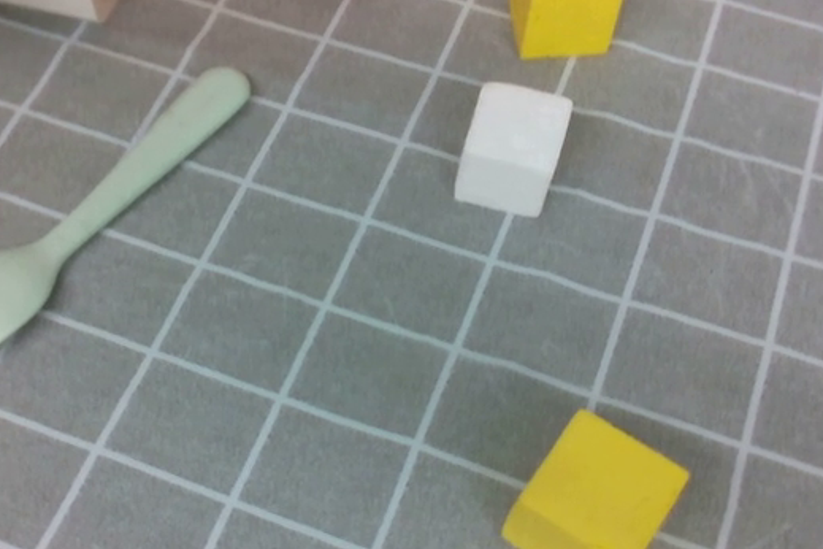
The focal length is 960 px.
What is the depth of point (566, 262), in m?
0.339
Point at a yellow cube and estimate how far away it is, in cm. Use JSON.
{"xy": [598, 503], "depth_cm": 26.3}
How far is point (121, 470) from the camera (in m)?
0.307
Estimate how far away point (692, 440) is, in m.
0.308
